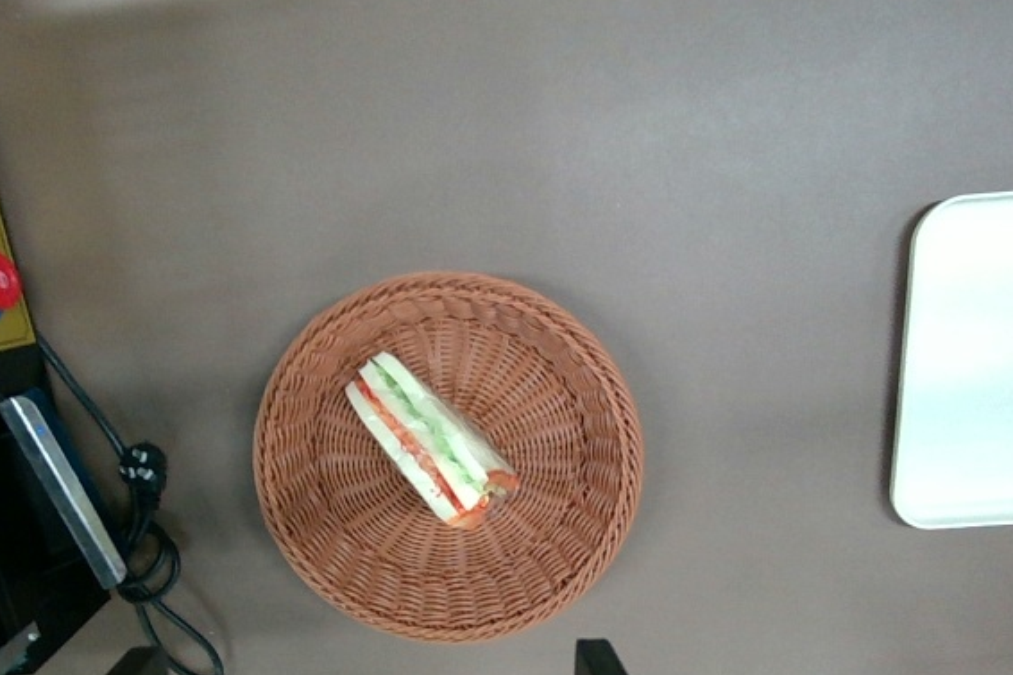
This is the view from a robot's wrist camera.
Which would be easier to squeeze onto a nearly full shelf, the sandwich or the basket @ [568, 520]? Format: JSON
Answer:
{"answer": "the sandwich"}
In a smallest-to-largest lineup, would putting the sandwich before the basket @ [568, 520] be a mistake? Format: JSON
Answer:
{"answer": "no"}
